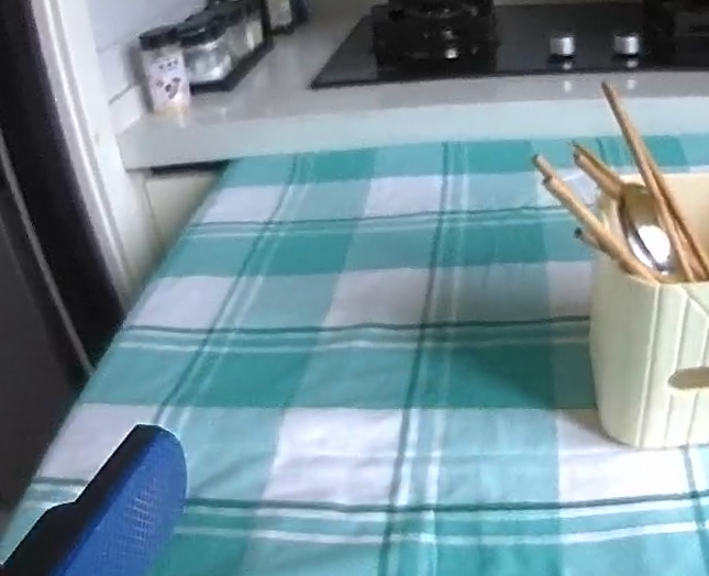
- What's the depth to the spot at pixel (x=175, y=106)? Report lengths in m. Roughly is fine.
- 0.88 m
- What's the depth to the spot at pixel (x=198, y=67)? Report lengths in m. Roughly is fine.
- 0.91 m
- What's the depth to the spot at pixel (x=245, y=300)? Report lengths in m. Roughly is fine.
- 0.59 m
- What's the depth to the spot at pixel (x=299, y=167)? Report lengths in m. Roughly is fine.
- 0.80 m
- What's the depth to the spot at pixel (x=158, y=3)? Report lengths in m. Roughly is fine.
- 0.95 m
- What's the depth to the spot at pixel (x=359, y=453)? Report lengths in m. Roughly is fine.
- 0.42 m
